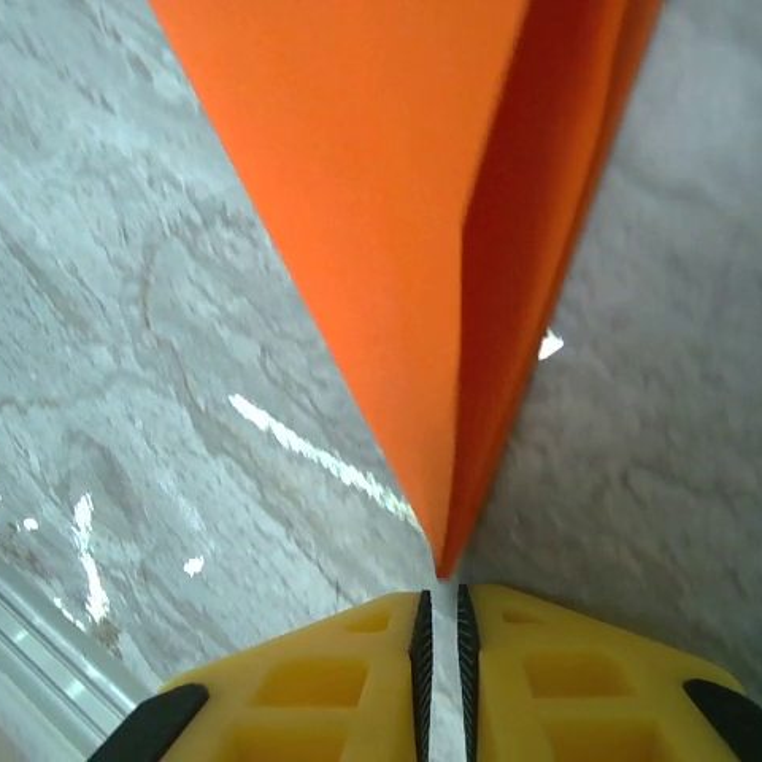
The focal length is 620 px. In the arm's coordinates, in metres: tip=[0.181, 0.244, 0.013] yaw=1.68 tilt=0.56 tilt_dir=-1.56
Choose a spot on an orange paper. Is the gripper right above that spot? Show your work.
Orange paper: pixel (416, 143)
Where the gripper would land: (457, 602)
Gap right in the picture ~ -0.002 m
Gap up in the picture ~ 0.067 m
Picture right, in the arm's axes = (cos(yaw), sin(yaw)) = (cos(1.68), sin(1.68)) = (-0.109, 0.994)
Picture up, in the arm's axes = (-sin(yaw), cos(yaw)) = (-0.994, -0.109)
Move = gap right * picture right + gap up * picture up = -0.002 * (-0.109, 0.994) + 0.067 * (-0.994, -0.109) = (-0.066, -0.009) m
Goal = tip + move = (0.181, 0.244) + (-0.066, -0.009) = (0.115, 0.235) m
Distance to move = sqrt((-0.066)**2 + (-0.009)**2) = 0.067 m
Lined up (within 0.02 m)? 0.067 >= 0.02, so no
